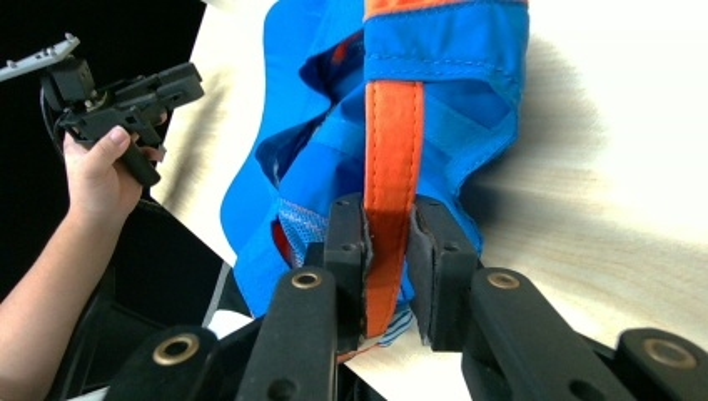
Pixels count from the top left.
The difference in camera distance, pixel (24, 341) minus pixel (439, 341), is two hundred eighty-nine millimetres.
Between pixel (333, 248) and pixel (471, 224), the one lying at greater depth is pixel (471, 224).
The z-distance from the camera to pixel (688, 149) is one hundred millimetres.
A straight line from pixel (645, 348) to pixel (338, 241) would be fifty-five millimetres long.
Going straight from pixel (333, 248) to pixel (688, 149) covers one hundred three millimetres.
Straight-line distance, pixel (24, 341) to pixel (439, 341): four hundred seventy-one millimetres.
Measured from the camera, the closer of pixel (645, 348) and pixel (338, 241) is pixel (645, 348).
